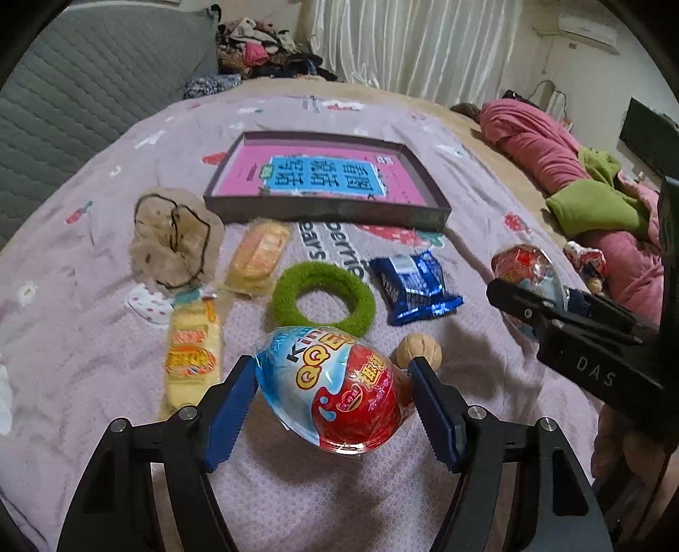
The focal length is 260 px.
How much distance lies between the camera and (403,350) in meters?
0.170

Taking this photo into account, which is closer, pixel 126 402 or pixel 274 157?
pixel 126 402

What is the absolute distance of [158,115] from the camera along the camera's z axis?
513mm

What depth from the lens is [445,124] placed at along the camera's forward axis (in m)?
0.818

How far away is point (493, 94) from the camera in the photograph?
1977 mm

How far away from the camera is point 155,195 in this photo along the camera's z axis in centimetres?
19.5

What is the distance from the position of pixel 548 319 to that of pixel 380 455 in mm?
122

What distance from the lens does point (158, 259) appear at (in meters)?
0.188

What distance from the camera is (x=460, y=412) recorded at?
2.79 inches

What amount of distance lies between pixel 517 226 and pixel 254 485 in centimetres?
48.3

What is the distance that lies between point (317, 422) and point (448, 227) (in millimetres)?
305

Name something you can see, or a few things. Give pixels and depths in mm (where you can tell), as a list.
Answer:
- blue-and-red wrapped chocolate egg [333, 392]: 89 mm
- walnut [418, 347]: 166 mm
- green ring [323, 297]
- blue snack packet [413, 286]: 208 mm
- shallow dark tray [322, 214]: 290 mm
- beige scrunchie [174, 242]: 210 mm

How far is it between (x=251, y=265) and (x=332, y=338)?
12.3cm

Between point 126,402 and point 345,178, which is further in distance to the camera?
point 345,178

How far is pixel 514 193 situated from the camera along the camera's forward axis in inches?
19.17

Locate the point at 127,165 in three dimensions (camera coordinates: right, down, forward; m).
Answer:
(-0.393, -0.236, 0.336)

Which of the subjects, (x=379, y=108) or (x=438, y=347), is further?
(x=379, y=108)

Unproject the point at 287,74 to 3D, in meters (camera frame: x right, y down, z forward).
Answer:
(-0.323, -1.469, 1.305)
